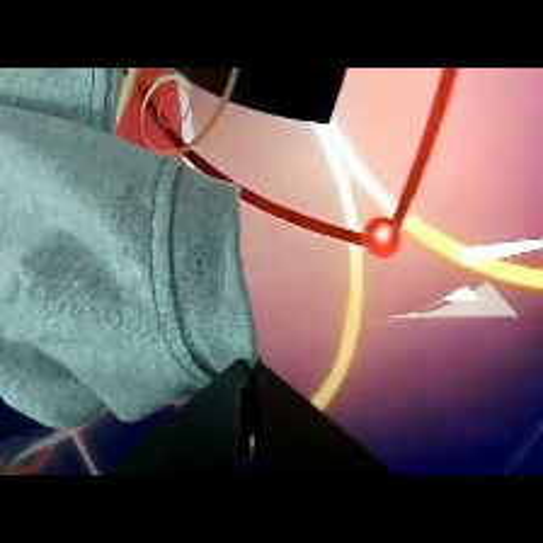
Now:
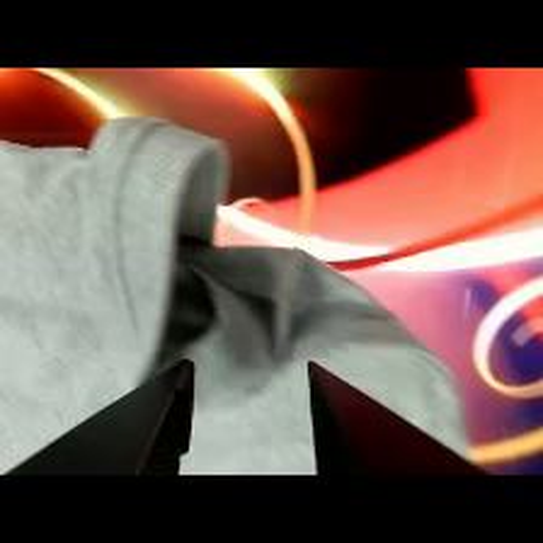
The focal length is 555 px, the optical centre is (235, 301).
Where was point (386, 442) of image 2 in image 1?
on the gripper
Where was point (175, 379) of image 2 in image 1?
on the gripper
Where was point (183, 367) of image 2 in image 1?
on the gripper
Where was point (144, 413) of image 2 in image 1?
on the gripper
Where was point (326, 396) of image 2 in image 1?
on the gripper
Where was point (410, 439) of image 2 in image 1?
on the gripper
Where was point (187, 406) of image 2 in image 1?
on the gripper
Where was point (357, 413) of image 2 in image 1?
on the gripper
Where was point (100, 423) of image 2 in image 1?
on the gripper
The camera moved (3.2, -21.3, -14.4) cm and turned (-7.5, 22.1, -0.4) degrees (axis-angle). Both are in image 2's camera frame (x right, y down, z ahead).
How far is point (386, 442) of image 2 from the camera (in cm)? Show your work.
Same point in image 1: it moves with the camera, so can't triangulate
Depth by eye ≈ 10.9 cm
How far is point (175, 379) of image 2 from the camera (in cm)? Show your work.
Same point in image 1: it moves with the camera, so can't triangulate
Depth by eye ≈ 14.7 cm
